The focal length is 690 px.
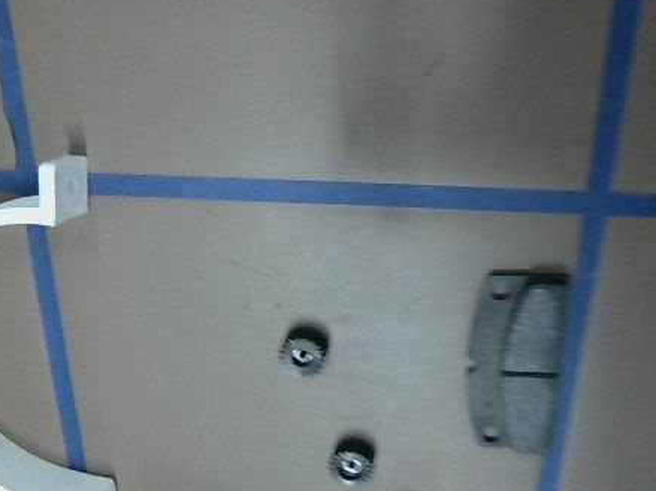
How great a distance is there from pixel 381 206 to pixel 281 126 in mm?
54

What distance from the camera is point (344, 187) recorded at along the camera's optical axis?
0.296m

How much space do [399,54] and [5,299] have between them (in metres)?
0.220

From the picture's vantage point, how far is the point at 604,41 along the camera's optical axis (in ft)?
0.860

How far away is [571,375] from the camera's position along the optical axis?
310mm

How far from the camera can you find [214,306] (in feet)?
1.070

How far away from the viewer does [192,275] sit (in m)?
0.323

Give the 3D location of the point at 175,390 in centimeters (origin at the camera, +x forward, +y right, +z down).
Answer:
(34.4, -7.5, 7.1)

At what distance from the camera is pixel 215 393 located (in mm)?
341

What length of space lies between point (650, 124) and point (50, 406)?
0.311m

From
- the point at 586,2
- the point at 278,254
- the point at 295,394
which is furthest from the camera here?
the point at 295,394

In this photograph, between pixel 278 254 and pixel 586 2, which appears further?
pixel 278 254

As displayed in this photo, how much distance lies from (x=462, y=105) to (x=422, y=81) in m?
0.019

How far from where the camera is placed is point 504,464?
33.2cm

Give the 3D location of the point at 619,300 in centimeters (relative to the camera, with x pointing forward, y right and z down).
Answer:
(29.4, 12.7, 2.4)

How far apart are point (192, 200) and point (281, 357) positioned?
8.2 cm

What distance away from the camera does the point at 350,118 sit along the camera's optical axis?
28.7 centimetres

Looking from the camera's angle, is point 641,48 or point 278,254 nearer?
point 641,48

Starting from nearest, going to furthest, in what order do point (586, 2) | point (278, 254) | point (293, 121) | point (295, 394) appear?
point (586, 2) → point (293, 121) → point (278, 254) → point (295, 394)

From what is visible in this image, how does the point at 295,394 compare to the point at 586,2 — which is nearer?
the point at 586,2

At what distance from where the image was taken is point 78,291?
33.4cm

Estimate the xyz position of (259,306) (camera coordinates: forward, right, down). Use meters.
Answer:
(0.323, -0.032, 0.028)

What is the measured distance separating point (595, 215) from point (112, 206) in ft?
0.690
